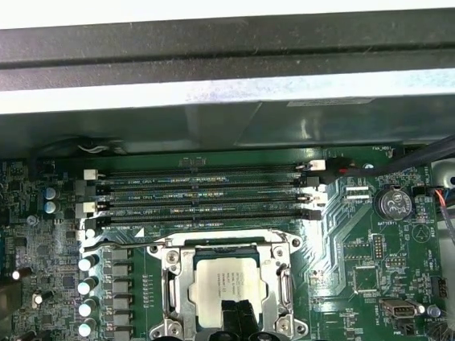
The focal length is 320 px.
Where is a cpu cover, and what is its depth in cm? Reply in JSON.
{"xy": [229, 283], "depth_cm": 20.1}
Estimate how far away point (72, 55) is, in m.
0.067
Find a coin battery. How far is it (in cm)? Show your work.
Pixel: (394, 204)
Opposite edges: (392, 187), (392, 219)
Span in the image = 219 - 187 = 32 px
True span: about 2.1 cm
Depth = focal length * true span / span in the image = 320 * 2.1 / 32 = 21.0 cm
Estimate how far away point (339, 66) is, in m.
0.068
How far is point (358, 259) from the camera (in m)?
0.210
